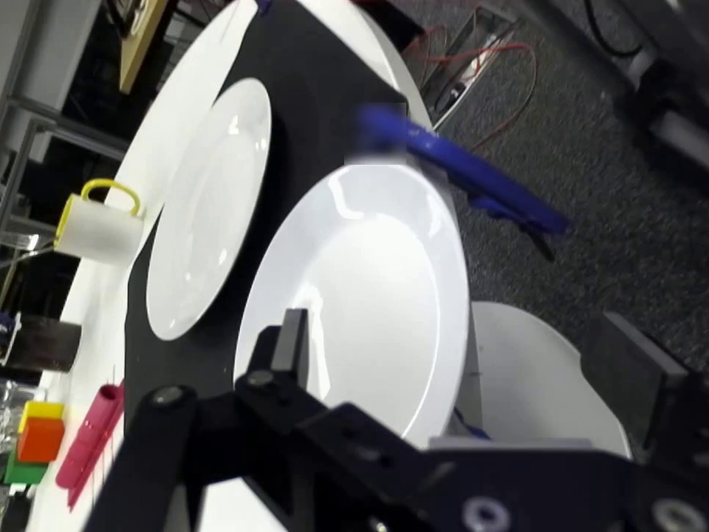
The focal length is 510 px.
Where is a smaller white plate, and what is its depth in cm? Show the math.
Location: (213, 191)
Edges: (164, 340), (251, 78)
Apparent size = √((251 − 164)² + (340 − 78)²) = 276 px
Physical size ≈ 24.1 cm
Distance from the camera = focal length × physical size / apparent size = 510 × 24.1 / 276 = 44.5 cm
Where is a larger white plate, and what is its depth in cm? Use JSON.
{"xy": [364, 257], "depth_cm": 27.9}
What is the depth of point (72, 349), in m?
0.859
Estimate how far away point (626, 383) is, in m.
0.131
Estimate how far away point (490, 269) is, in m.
1.151
